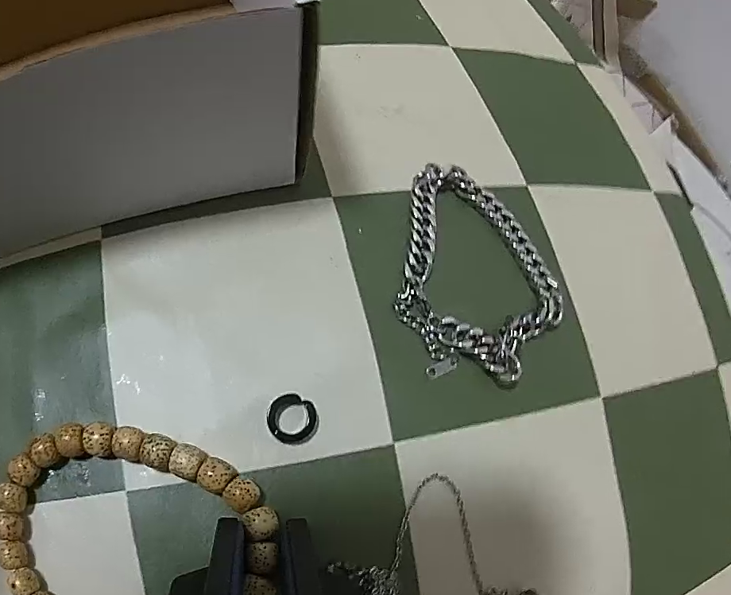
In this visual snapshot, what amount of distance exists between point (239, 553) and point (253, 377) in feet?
0.159

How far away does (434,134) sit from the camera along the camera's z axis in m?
0.172

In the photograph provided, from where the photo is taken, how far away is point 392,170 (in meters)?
0.161

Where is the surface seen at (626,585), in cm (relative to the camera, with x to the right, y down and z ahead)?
(9.1, 8.4, 12.4)

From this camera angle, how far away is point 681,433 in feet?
0.486

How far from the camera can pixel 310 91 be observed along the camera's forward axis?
0.118 m

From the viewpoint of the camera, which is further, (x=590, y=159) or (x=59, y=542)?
(x=590, y=159)

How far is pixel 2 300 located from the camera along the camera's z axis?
4.78 inches

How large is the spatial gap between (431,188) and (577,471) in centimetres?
9.9

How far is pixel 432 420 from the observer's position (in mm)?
131

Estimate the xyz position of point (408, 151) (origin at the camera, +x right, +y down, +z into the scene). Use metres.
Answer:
(0.016, -0.051, 0.166)

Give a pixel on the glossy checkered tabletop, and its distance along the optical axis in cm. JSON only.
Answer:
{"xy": [464, 90], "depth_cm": 18.6}

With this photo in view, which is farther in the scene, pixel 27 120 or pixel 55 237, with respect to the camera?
pixel 55 237

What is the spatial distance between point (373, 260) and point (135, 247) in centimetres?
7.1

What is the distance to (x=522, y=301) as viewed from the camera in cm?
15.2

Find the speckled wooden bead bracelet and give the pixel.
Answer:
(75,453)

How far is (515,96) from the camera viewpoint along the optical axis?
0.191 metres

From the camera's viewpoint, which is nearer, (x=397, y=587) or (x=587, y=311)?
(x=397, y=587)

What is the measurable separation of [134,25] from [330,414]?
182mm
